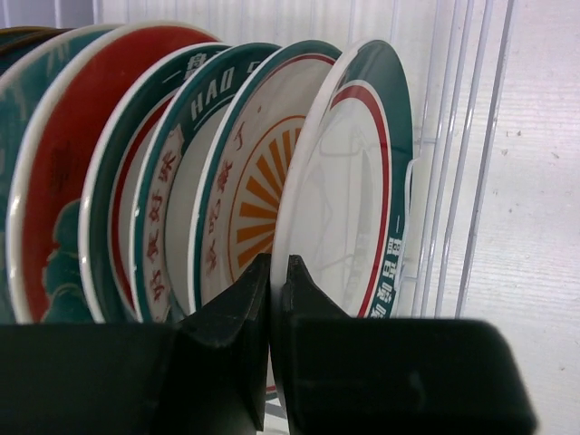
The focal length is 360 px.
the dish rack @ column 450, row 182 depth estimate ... 28.2 cm
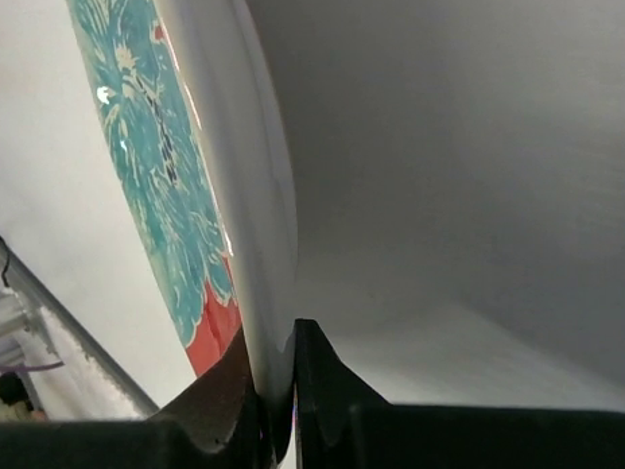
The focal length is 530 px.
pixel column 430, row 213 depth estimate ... 14.8 cm
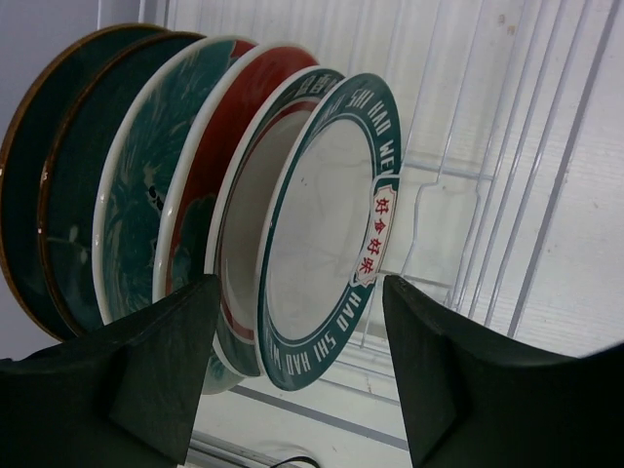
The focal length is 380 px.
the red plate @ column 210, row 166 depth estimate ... 15.6 cm
